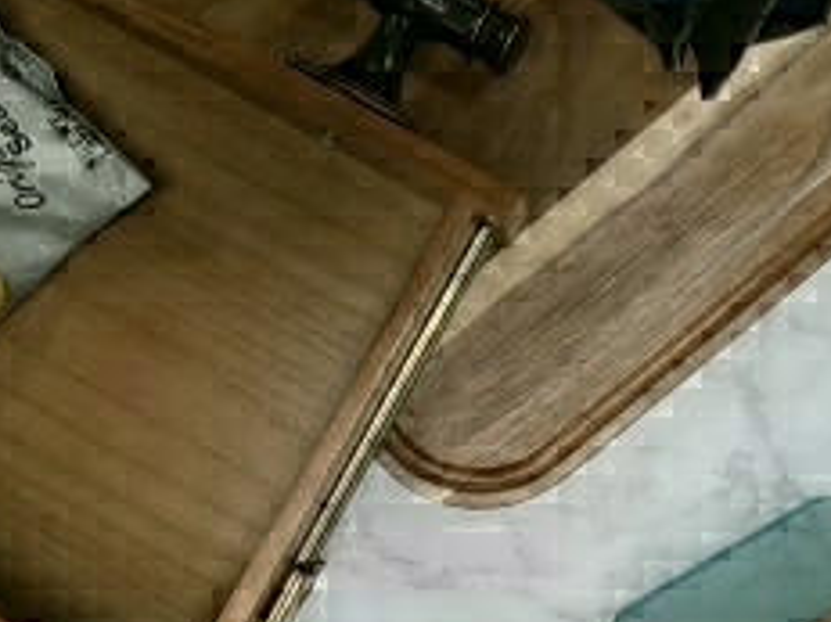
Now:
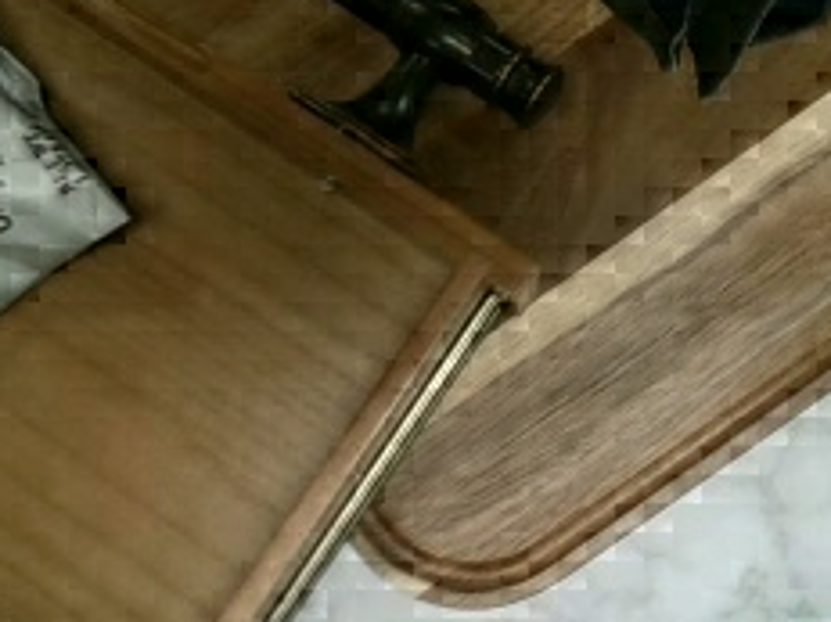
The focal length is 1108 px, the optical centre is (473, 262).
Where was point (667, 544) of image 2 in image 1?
[662, 436]
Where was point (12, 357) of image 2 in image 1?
[55, 321]
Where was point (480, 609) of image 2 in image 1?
[498, 508]
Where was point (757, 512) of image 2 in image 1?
[738, 401]
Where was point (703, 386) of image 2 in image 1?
[680, 294]
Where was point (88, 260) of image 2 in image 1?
[115, 228]
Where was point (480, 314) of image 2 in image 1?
[474, 246]
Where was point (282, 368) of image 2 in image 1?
[300, 310]
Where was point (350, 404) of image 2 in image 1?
[365, 338]
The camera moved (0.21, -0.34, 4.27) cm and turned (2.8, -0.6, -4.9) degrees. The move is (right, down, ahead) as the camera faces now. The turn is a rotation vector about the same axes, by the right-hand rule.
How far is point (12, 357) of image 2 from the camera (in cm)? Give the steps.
In image 1: (55, 321)
Lens distortion: small
With the camera's turn undone = (55, 321) rotated by (-2.8, 0.6, 4.9) degrees = (61, 340)
Shift in x = 61 − 12 = 49 px
Pixels from centre = 61 − 473 = -412 px
Depth = (focal length × move right − pixels from centre × move ahead) ÷ shift = (1108 × 0.21 − (-412) × 4.27) ÷ 49 = (232.68 − (-1759.24)) ÷ 49 = 1991.92 ÷ 49 = 40.7 cm
